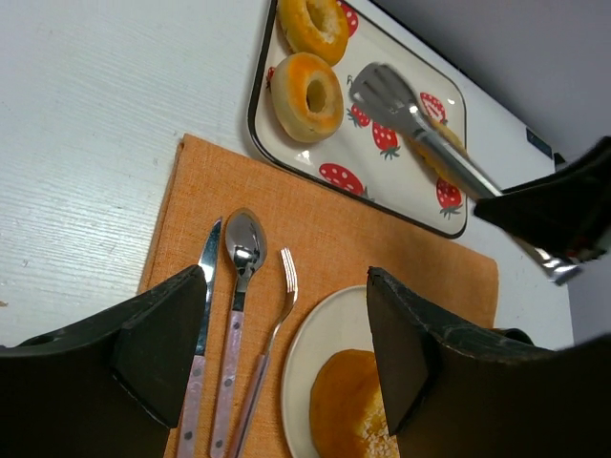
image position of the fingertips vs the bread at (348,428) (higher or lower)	higher
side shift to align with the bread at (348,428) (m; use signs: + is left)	-0.04
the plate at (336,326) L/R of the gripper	right
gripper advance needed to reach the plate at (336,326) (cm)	8
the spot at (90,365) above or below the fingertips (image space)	below
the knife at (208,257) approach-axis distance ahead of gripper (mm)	105
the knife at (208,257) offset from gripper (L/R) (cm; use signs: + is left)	+7
